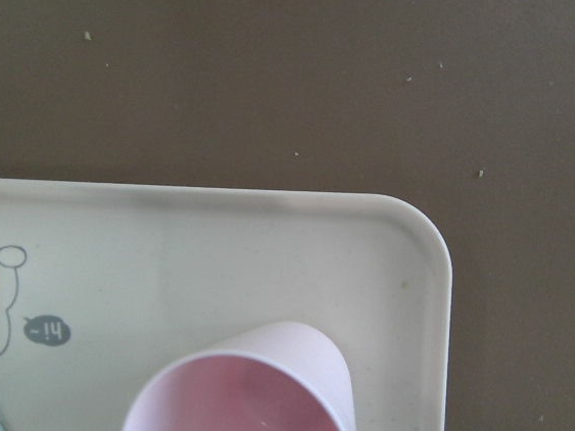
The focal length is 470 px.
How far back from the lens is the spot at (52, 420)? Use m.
0.254

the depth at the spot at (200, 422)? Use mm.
200

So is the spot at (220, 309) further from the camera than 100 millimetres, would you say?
yes

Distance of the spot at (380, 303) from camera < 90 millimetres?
no

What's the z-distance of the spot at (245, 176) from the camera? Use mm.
231

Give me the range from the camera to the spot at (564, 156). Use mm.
199

